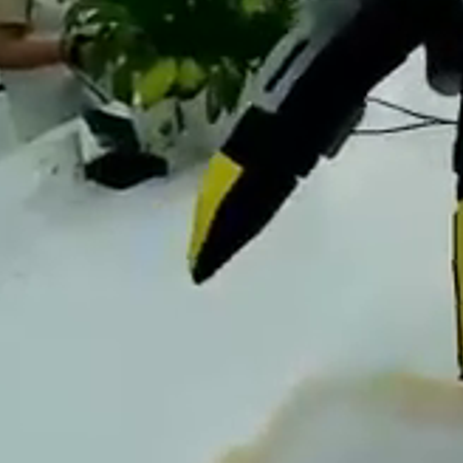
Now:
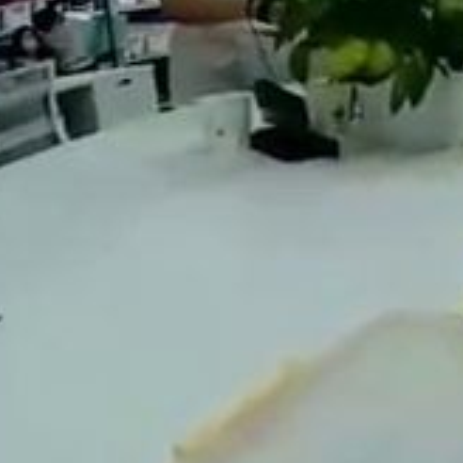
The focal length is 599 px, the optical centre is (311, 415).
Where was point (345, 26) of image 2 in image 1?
[156, 47]
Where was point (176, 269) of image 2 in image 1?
[20, 322]
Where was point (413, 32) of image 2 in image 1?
[220, 41]
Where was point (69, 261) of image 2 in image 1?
out of view
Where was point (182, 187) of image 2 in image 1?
[26, 233]
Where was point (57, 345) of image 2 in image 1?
out of view
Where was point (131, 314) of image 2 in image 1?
out of view
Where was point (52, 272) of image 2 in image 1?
out of view
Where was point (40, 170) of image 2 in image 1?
out of view
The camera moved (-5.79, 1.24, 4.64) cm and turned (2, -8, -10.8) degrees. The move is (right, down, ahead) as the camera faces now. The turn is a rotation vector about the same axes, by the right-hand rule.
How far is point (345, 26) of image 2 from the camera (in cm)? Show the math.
Match in image 1: (156, 47)
Lens distortion: too large to triangulate
Depth ≈ 61.6 cm
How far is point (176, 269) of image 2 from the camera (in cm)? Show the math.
Match in image 1: (20, 322)
Lens distortion: too large to triangulate
Depth ≈ 44.5 cm
